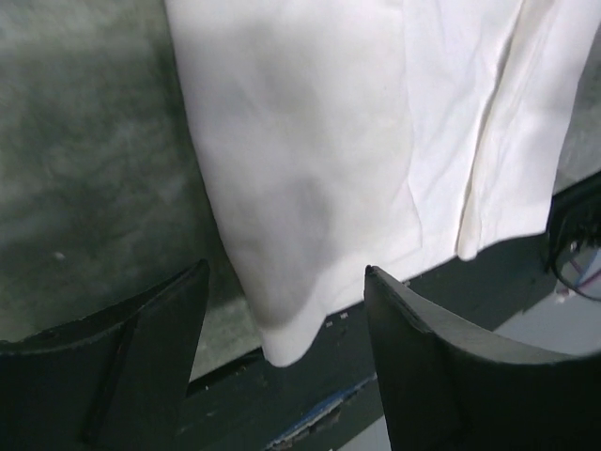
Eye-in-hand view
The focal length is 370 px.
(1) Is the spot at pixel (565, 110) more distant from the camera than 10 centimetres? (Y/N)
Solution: Y.
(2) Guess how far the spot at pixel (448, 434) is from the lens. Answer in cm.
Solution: 6.8 centimetres.
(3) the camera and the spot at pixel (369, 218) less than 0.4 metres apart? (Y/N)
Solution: Y.
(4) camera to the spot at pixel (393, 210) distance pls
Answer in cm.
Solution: 19.8 centimetres.
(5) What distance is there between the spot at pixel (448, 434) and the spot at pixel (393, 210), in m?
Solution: 0.140 metres.
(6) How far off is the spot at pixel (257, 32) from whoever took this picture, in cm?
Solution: 12.8 centimetres.
